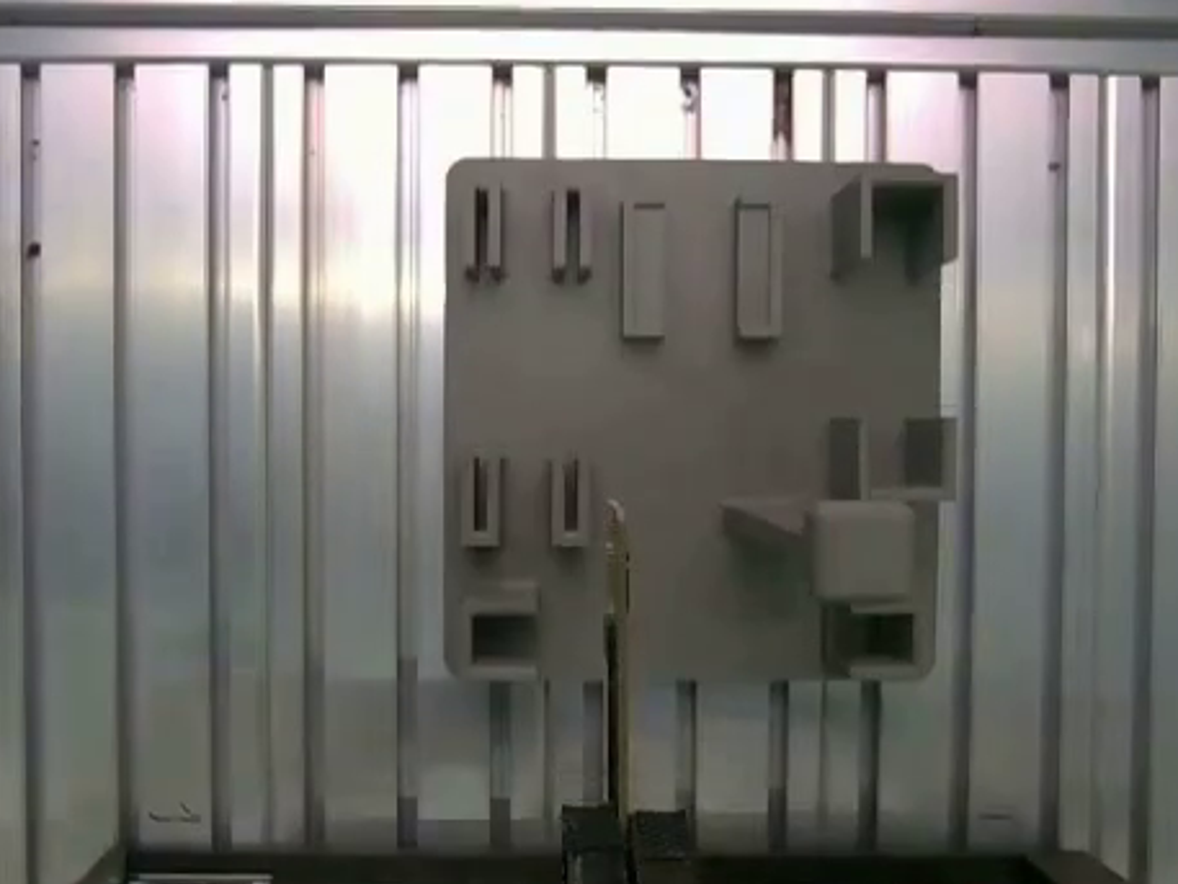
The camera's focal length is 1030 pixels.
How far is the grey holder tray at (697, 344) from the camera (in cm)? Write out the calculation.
Physical size ≈ 21.6 cm
Opposite edges: (697, 679), (702, 164)
Size in the image = √((702 - 697)² + (679 - 164)²) = 515 px
Depth = focal length · physical size / size in the image = 1030 · 21.6 / 515 = 43.2 cm
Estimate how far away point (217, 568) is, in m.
0.433
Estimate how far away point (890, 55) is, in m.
0.432
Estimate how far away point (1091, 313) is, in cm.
43.6
